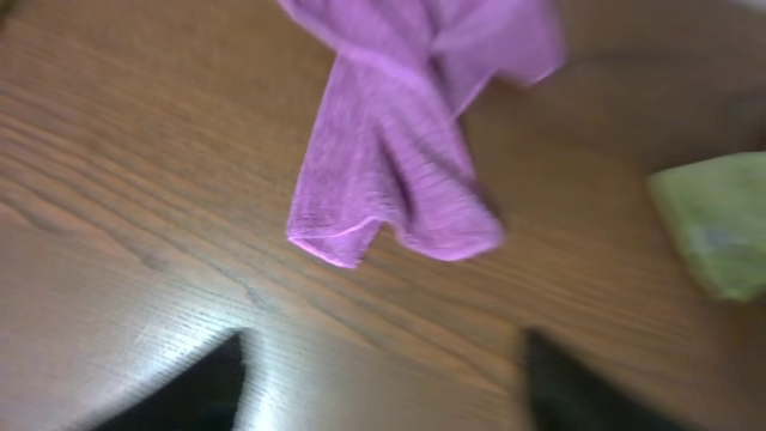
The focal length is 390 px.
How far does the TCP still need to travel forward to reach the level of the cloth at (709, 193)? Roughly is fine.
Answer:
Still 19 centimeters.
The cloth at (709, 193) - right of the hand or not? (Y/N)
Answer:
Y.
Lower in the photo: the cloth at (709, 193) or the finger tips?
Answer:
In the photo, the finger tips appear lower than the cloth at (709, 193).
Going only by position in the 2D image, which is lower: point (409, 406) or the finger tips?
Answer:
In the 2D image, point (409, 406) appears lower than the finger tips.
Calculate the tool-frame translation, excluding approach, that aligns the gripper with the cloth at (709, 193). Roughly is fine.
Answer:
You'd move 24 centimeters right and 3 centimeters down.
